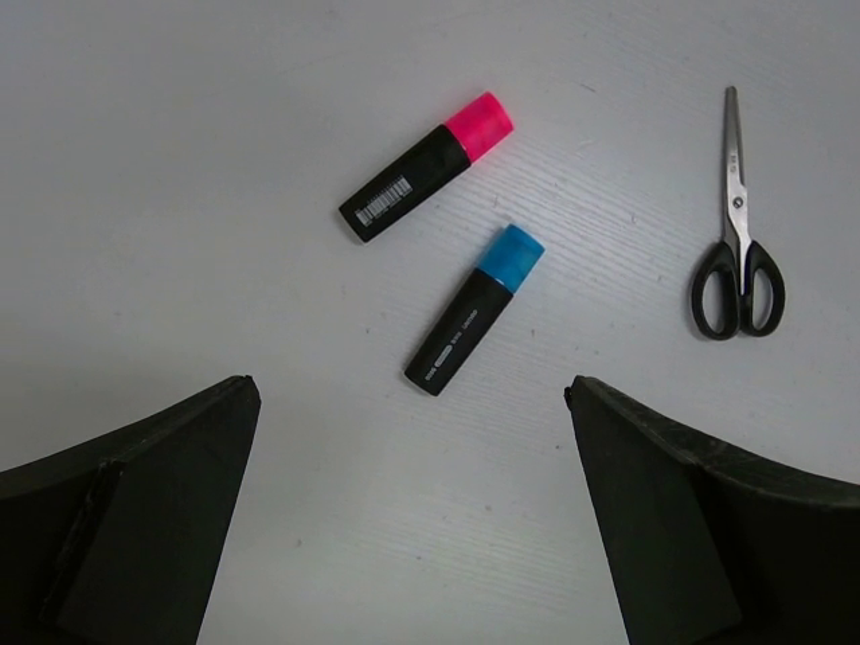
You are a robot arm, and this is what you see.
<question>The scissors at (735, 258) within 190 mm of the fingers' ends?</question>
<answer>No</answer>
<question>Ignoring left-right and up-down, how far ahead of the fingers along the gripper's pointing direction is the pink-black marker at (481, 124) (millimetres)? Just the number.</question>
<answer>181</answer>
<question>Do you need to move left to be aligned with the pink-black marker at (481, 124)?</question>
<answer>No</answer>
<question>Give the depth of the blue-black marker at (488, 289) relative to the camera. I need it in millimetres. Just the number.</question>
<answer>290</answer>
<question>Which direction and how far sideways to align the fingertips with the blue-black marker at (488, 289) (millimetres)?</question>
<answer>36 to the right</answer>
